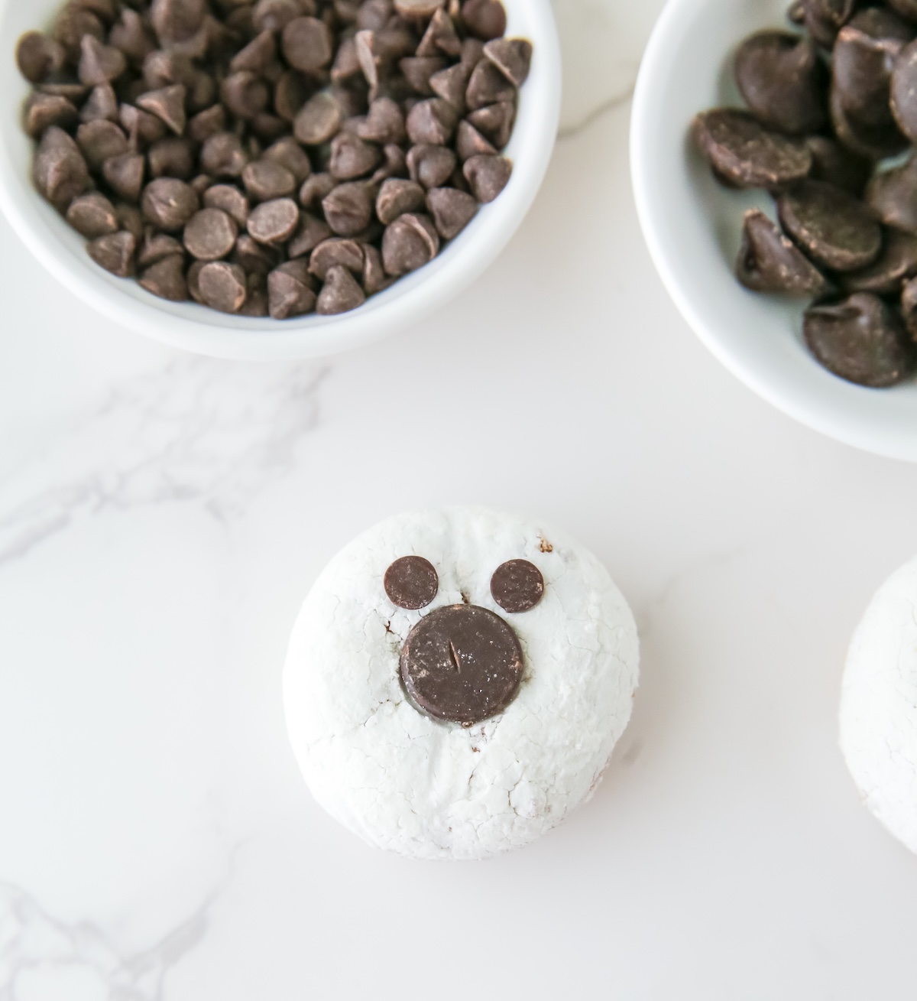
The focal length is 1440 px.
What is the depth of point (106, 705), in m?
0.217
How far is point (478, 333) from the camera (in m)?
0.220
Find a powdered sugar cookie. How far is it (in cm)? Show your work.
Position in the image: (458, 682)
Edge pixels: (326, 808), (590, 556)
Span in pixels = √((590 − 326)² + (808 − 556)²) = 365 px
Real span ≈ 4.9 cm
Distance from the camera = focal length × real span / span in pixels = 1440 × 4.9 / 365 = 19.3 cm
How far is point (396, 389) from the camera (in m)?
0.220
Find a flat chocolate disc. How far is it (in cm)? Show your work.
Position in the image: (461, 664)
Edge pixels: (401, 661), (521, 667)
Span in pixels = √((521 − 401)² + (667 − 661)²) = 120 px
Real span ≈ 1.6 cm
Distance from the camera = focal length × real span / span in pixels = 1440 × 1.6 / 120 = 19.2 cm
